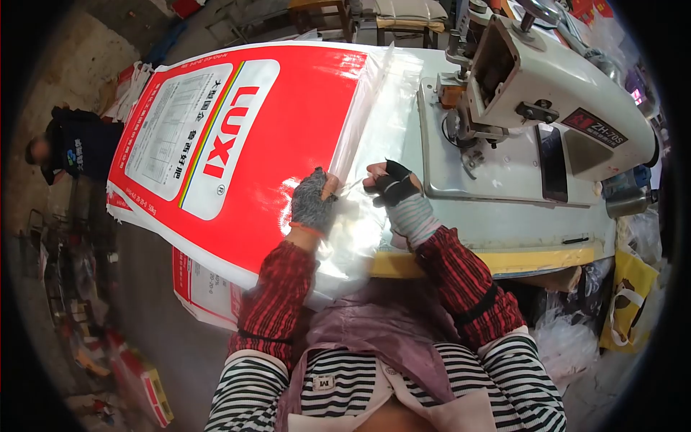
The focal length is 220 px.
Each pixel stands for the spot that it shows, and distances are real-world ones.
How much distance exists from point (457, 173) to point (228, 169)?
438 millimetres

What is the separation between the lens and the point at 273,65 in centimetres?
43.2

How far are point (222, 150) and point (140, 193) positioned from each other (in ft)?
1.172

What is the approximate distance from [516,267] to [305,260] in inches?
16.26

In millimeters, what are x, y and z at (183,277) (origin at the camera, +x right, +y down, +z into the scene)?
(-852, 373, 940)

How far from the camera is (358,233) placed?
403mm

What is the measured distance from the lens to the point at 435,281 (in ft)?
0.949

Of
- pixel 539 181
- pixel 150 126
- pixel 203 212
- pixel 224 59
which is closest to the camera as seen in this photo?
pixel 539 181

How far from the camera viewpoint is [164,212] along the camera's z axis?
1.399 ft

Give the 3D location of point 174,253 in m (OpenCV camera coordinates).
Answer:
(-0.931, 0.251, 0.964)

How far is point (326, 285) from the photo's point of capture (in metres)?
0.394

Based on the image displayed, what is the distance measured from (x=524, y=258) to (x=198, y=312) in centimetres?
136.2

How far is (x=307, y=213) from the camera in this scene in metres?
0.334

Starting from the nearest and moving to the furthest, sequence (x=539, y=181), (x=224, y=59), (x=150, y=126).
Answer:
(x=539, y=181)
(x=224, y=59)
(x=150, y=126)

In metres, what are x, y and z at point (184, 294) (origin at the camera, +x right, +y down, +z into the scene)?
(-0.869, 0.476, 0.936)

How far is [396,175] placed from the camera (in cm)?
33.5

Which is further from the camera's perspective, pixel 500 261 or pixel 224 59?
pixel 224 59

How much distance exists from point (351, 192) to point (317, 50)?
14.31 inches

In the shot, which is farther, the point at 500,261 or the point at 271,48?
the point at 271,48

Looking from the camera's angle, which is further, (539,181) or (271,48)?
(271,48)

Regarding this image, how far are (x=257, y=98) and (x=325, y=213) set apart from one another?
31.1cm

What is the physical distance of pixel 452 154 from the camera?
337 mm

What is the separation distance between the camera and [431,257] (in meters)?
0.289
